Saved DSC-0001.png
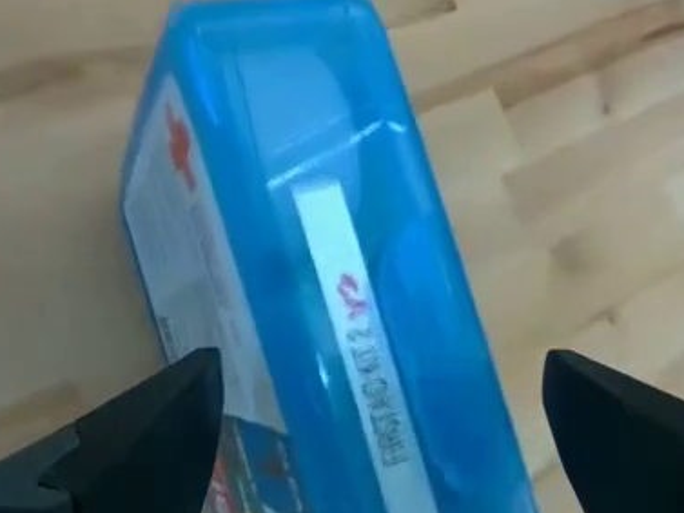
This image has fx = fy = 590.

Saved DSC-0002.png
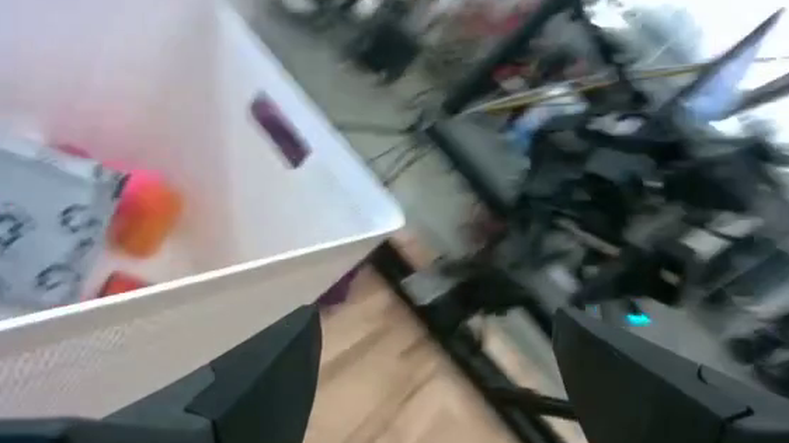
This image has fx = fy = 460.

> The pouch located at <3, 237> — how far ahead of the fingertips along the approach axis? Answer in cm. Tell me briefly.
About 20.3 cm along the axis.
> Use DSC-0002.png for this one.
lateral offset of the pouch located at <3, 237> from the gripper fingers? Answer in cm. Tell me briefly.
29.0 cm left to line up with the pouch located at <3, 237>.
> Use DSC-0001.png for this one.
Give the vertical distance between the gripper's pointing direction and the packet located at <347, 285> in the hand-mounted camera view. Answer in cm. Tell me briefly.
1.9 cm up.
